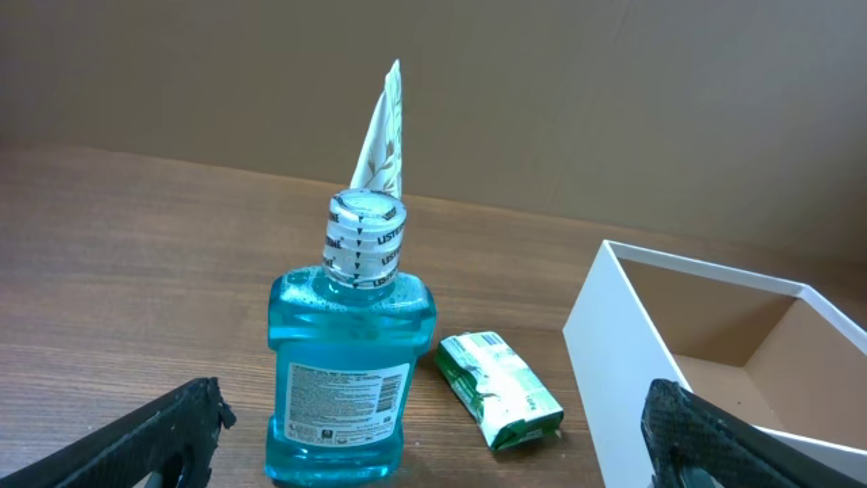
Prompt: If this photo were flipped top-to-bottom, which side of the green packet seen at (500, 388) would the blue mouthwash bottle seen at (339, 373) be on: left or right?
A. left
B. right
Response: A

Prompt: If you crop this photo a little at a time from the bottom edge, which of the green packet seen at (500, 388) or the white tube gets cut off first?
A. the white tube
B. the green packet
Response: B

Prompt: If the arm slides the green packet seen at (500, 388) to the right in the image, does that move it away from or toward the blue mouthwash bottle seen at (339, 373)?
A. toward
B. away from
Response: B

